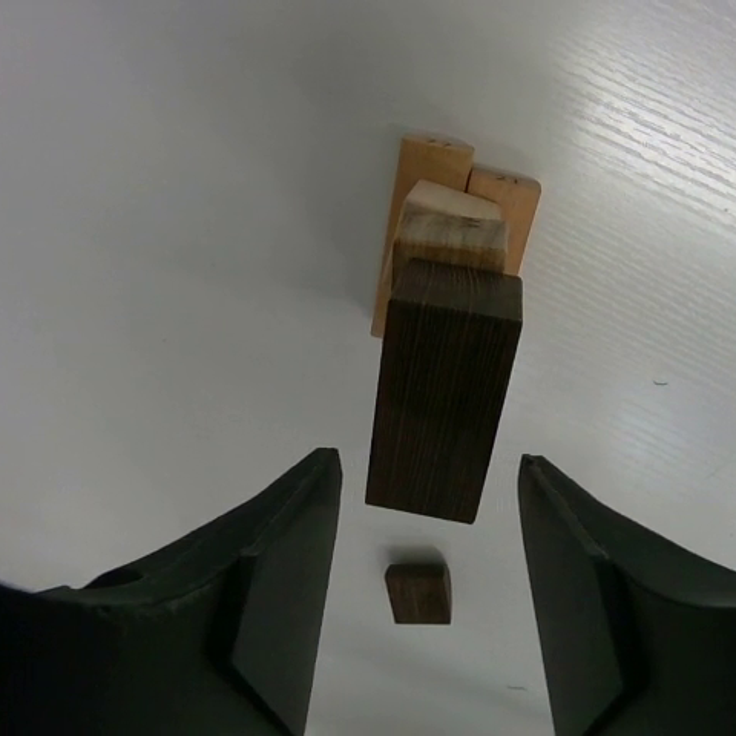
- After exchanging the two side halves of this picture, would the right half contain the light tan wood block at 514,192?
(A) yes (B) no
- (B)
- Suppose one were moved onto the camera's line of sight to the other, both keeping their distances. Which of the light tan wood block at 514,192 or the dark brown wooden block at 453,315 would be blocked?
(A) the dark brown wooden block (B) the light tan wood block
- (B)
